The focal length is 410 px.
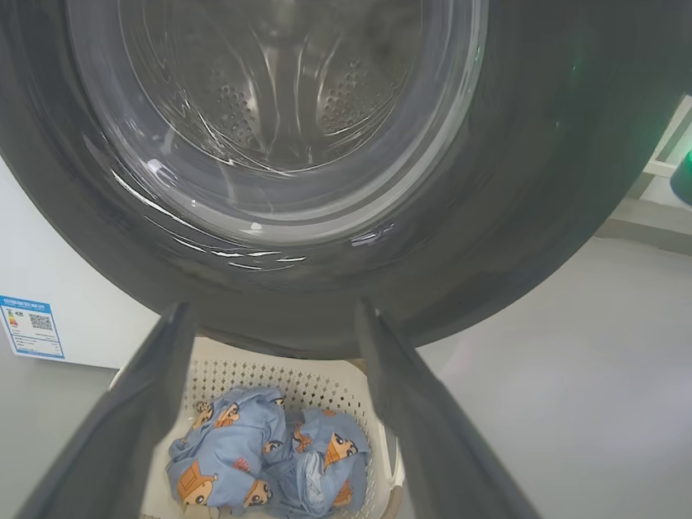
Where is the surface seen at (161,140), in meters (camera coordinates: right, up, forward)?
(-0.180, 0.117, 0.379)

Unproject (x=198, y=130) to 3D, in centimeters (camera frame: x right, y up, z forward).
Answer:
(-14.7, 12.8, 39.1)

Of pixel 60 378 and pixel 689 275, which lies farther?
pixel 689 275

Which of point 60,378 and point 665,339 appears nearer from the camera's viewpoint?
point 60,378

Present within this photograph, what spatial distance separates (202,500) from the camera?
0.39 meters

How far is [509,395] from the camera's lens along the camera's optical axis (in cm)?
74.9

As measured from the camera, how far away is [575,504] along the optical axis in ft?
1.99

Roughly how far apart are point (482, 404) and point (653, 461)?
291mm

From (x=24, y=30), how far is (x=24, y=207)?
0.18m

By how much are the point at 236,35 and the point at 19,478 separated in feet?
1.78

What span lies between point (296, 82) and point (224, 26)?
7.9 centimetres

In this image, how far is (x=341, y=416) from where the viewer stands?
504 mm

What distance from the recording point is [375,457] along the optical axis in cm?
46.0

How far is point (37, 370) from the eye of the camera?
1.716 ft

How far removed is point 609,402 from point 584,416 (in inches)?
3.44

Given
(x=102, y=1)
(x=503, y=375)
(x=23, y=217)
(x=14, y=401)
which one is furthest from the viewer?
(x=503, y=375)

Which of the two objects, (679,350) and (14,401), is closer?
(14,401)

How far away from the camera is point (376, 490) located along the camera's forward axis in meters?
0.43

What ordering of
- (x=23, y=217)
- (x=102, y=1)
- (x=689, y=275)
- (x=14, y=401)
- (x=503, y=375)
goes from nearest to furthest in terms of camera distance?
(x=102, y=1) < (x=23, y=217) < (x=14, y=401) < (x=503, y=375) < (x=689, y=275)

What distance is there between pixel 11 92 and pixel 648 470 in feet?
3.22

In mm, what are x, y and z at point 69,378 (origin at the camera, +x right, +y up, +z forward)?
(-396, -173, 527)

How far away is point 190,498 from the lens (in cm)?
39.1

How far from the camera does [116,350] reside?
513 mm
